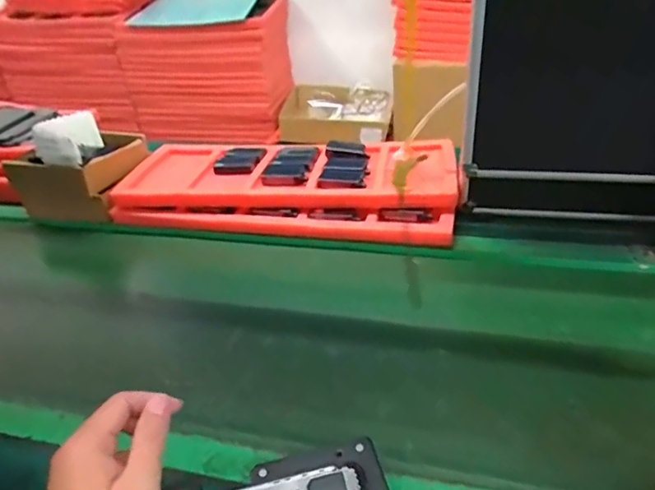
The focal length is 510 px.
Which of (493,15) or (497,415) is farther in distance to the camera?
(493,15)

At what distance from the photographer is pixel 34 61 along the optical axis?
2.027m

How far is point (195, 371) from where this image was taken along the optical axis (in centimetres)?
60.8

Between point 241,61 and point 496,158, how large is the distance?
1.540 metres

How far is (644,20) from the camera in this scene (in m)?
0.581

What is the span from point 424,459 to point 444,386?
9.1cm

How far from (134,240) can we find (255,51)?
1.371 metres

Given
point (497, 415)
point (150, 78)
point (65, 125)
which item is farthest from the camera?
point (150, 78)

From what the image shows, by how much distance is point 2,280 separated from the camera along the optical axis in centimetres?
79.8

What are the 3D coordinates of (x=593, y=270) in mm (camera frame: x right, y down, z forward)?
(349, 33, 672)

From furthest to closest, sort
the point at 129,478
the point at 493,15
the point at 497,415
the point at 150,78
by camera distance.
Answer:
the point at 150,78, the point at 493,15, the point at 497,415, the point at 129,478

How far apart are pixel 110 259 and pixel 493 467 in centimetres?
64.9

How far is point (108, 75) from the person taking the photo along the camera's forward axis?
2118mm

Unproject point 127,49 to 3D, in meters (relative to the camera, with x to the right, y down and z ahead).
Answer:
(-0.768, -0.752, 1.976)

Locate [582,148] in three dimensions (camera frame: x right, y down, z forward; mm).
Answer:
(335, -127, 673)

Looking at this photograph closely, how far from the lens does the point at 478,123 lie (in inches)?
26.63

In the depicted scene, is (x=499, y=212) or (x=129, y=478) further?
(x=499, y=212)

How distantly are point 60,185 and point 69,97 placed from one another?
1521 mm

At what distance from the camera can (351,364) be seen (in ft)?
1.842

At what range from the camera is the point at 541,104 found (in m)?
0.659

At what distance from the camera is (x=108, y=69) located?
2103mm

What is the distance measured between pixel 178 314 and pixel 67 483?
35.3cm

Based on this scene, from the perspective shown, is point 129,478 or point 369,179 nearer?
point 129,478
